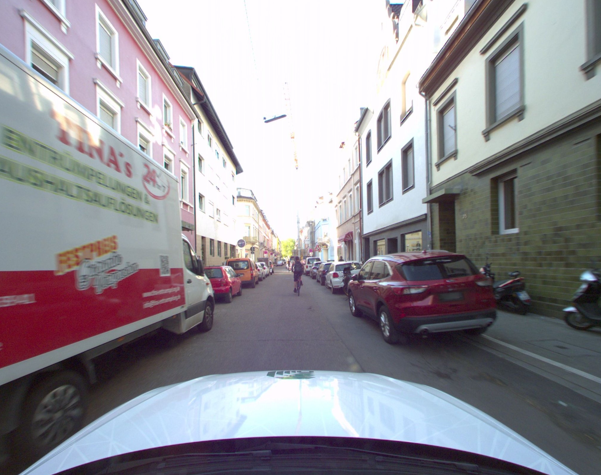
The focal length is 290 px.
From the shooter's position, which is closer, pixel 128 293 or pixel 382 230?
pixel 128 293

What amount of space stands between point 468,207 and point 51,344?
10386mm

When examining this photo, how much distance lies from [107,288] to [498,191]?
9507mm

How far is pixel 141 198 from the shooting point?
12.5ft

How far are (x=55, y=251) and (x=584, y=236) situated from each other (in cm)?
824

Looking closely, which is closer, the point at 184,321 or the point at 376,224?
the point at 184,321

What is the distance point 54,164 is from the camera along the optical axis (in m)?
2.39

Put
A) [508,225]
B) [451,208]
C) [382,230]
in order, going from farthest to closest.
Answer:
[382,230] > [451,208] > [508,225]

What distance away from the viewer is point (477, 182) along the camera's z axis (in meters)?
8.98

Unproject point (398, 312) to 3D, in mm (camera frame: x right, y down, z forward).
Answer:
(1647, 1265, 4870)

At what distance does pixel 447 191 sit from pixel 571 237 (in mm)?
4101

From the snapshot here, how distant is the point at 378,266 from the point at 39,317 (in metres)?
5.36

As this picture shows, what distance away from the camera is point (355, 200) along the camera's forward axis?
24996mm

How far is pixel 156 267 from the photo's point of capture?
3989 mm

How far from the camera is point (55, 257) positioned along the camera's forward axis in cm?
228

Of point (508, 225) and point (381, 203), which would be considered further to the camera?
point (381, 203)

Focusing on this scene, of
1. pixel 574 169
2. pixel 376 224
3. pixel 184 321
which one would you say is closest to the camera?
pixel 184 321

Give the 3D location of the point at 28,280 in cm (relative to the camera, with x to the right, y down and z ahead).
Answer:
(-201, 31, 201)

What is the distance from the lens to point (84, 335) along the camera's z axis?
247 centimetres

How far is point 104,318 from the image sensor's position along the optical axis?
2768mm

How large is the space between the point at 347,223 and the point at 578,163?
2235cm

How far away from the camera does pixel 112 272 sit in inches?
118

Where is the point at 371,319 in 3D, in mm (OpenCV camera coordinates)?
(1841, 2141, 7479)
